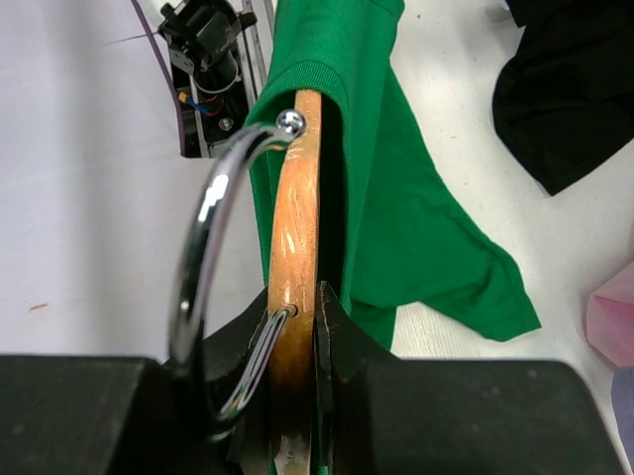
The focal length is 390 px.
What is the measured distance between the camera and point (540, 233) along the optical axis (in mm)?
486

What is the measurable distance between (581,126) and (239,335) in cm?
58.2

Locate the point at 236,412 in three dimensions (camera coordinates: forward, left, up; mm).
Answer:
(60, 13, -26)

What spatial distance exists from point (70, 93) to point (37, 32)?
0.439 feet

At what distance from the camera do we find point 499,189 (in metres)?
0.502

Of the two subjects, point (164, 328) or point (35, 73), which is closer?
point (164, 328)

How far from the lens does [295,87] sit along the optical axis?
0.167 meters

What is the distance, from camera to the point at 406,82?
0.546 metres

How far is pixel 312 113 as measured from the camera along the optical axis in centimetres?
15.4

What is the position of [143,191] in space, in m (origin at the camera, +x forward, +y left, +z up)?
(0.541, 0.244, 0.073)

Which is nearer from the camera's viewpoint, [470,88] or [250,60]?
[470,88]

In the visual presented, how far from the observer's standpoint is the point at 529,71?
0.519 metres

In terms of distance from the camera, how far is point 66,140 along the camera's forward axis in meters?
0.570

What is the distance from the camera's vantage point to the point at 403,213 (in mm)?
472

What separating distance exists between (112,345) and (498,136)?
0.578 meters

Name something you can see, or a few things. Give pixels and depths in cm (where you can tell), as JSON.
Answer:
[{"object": "wooden hanger", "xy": [295, 228]}, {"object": "green t-shirt", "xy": [396, 197], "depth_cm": 47.3}]

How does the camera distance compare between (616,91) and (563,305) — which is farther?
(616,91)

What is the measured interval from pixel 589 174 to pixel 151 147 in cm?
59.7
